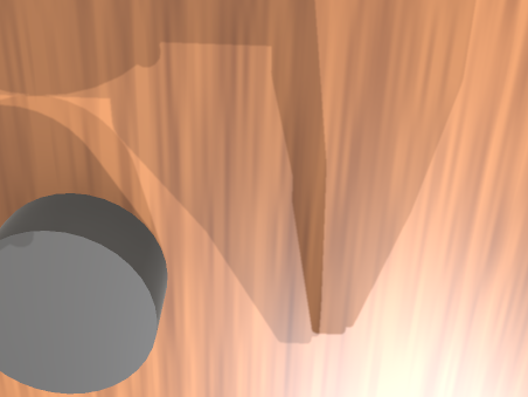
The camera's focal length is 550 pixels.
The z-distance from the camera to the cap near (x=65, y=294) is 9cm.
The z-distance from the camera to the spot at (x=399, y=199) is 11cm.
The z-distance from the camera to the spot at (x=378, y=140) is 10cm.
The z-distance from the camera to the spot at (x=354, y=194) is 10cm.
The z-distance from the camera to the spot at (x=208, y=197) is 10cm.
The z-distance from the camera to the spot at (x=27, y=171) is 10cm.
